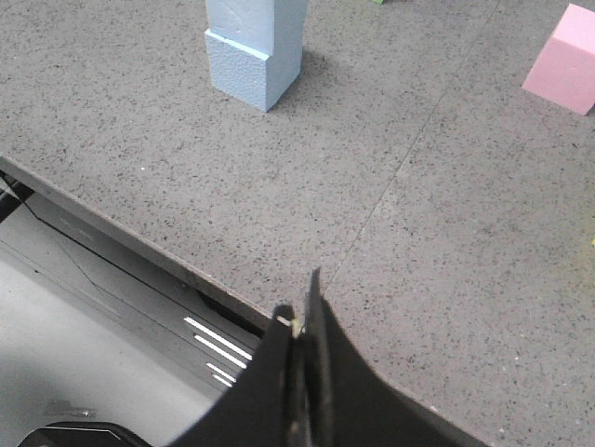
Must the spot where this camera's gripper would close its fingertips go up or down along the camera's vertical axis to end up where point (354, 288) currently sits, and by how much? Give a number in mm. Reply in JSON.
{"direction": "down", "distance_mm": 22}

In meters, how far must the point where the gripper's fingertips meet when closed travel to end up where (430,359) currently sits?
0.221

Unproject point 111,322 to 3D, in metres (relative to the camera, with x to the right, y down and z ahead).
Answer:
(-0.490, 0.293, 1.232)

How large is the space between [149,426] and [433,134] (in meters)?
1.021

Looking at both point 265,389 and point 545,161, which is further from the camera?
point 545,161

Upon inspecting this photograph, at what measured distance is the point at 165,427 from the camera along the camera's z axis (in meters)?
1.104

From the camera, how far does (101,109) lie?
40.3 cm

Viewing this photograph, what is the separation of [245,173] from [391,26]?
0.789 feet

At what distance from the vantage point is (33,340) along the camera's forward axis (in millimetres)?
1198

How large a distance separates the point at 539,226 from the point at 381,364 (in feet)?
0.572

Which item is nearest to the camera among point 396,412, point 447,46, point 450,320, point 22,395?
point 396,412

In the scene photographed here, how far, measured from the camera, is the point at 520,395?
0.982 ft

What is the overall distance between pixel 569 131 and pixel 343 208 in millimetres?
229

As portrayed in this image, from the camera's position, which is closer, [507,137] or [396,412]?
[396,412]

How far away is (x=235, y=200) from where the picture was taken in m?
0.363

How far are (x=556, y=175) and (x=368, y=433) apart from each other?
398 millimetres

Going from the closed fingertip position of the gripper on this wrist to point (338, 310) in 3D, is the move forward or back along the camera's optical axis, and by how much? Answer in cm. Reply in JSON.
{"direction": "forward", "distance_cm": 20.5}

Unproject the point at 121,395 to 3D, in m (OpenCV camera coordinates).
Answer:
(-0.427, 0.449, 1.139)

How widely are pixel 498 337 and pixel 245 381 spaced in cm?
28.7

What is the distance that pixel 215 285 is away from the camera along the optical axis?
329mm

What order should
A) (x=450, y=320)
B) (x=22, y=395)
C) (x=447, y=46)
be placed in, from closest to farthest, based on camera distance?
(x=450, y=320) < (x=447, y=46) < (x=22, y=395)

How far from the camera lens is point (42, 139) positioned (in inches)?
15.06

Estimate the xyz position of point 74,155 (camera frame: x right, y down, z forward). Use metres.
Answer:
(-0.179, -0.046, 0.375)

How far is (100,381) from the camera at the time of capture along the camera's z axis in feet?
3.788

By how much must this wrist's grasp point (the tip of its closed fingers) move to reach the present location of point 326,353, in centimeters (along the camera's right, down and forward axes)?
(0.3, -0.5, -2.9)

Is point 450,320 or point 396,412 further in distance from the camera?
point 450,320

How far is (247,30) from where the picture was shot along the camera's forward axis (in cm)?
35.4
